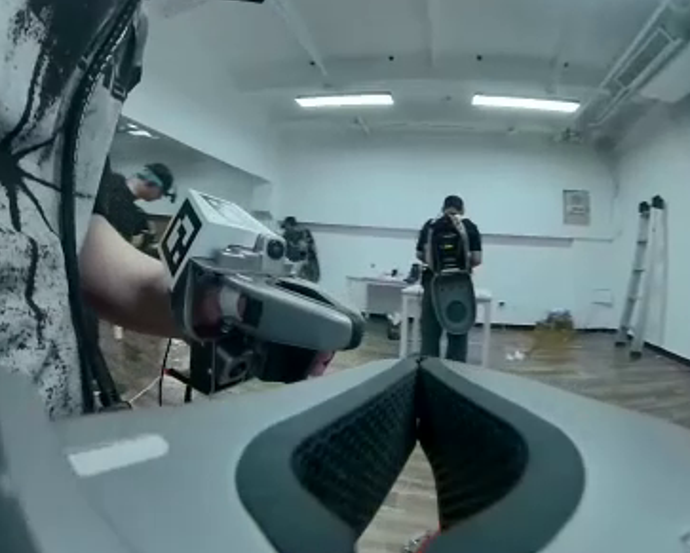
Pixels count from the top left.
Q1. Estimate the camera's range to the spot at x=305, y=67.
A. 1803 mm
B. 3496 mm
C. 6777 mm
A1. B

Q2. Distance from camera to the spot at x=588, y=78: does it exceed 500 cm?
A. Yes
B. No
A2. B

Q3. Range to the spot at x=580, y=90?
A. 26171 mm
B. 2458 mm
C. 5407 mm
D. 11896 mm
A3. B

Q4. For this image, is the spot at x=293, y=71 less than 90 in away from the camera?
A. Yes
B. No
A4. B

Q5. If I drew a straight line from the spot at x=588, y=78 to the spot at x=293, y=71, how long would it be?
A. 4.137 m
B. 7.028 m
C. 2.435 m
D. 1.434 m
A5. A

